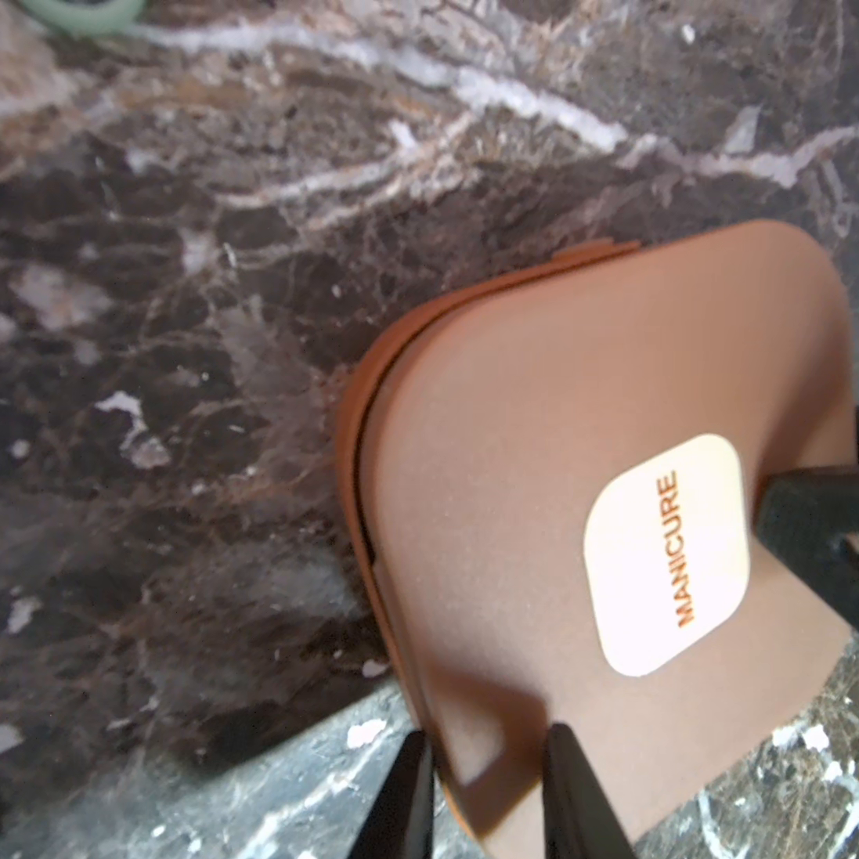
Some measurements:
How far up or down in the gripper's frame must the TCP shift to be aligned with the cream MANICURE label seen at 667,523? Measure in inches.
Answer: Up: 1.3 in
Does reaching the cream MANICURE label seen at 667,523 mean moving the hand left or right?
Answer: Right
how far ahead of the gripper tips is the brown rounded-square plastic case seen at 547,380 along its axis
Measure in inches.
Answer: 0.6 in
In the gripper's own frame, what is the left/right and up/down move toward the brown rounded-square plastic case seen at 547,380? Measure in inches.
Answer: Right: 0.4 in, up: 2.4 in
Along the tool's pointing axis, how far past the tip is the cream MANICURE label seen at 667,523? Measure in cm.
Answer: 2.1 cm
